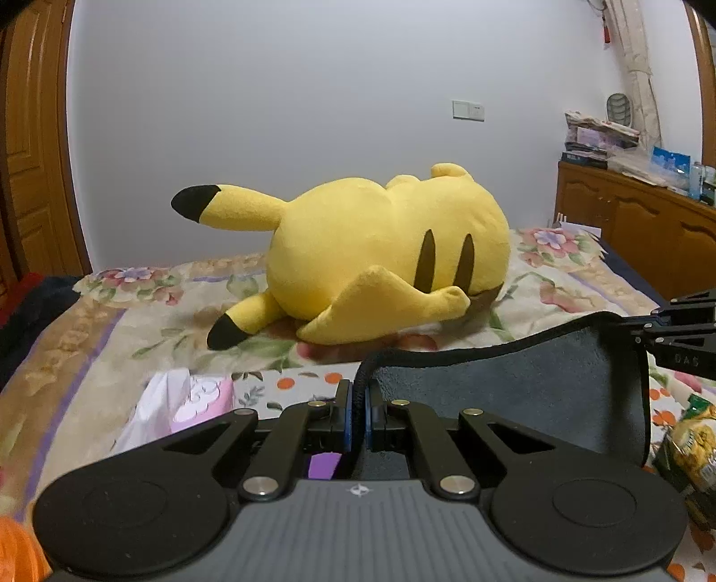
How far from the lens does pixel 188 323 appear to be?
1.742ft

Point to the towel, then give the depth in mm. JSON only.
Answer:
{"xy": [515, 394], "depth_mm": 200}

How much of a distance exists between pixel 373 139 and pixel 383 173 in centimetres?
16.7

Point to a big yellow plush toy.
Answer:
(376, 260)

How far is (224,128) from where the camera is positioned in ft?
3.974

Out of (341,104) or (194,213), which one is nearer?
(194,213)

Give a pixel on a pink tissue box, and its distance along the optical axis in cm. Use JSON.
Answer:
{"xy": [188, 403], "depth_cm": 26.0}

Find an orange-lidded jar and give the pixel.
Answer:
(14,551)

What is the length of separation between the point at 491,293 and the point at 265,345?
0.353m

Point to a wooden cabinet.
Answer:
[645,224]

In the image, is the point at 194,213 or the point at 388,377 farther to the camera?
the point at 194,213

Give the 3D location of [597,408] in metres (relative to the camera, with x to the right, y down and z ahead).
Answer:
(0.176, 0.073, 0.195)

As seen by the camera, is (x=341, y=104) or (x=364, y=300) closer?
(x=364, y=300)

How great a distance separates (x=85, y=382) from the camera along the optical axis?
350 millimetres

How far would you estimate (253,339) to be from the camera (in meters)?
0.492

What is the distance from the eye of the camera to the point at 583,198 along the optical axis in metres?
1.377

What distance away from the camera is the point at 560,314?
0.533m

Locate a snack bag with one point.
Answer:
(689,443)

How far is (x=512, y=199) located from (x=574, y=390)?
165.4 cm

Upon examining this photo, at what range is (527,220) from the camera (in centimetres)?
164.9

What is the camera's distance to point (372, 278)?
1.191ft

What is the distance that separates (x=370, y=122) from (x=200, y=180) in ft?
2.653

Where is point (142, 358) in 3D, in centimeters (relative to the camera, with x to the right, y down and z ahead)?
(-34.2, 7.5, 43.4)
